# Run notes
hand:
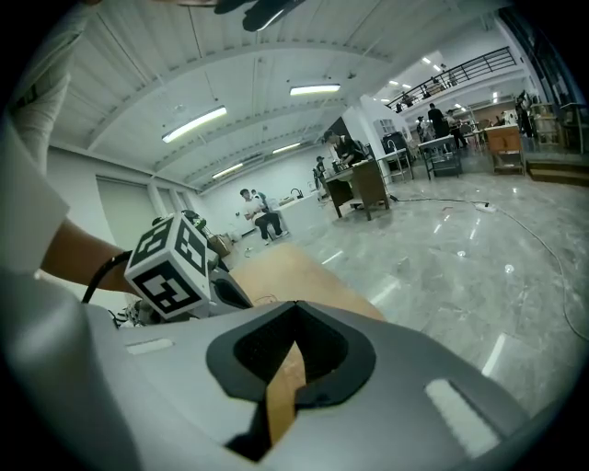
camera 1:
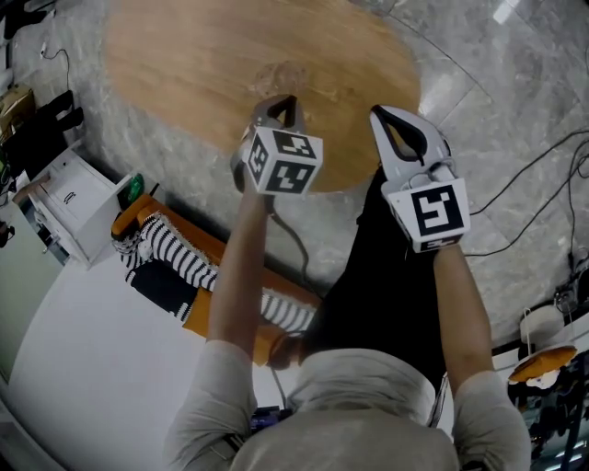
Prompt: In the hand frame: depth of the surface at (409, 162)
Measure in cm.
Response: 244

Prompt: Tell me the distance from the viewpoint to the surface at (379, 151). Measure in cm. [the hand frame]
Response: 287

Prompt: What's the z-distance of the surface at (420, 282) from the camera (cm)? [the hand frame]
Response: 62

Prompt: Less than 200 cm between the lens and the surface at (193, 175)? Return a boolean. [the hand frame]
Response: false

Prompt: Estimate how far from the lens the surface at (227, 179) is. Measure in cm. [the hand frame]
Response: 408

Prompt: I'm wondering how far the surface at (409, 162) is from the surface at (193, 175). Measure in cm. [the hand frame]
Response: 583

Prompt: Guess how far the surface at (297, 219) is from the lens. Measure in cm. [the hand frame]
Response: 255

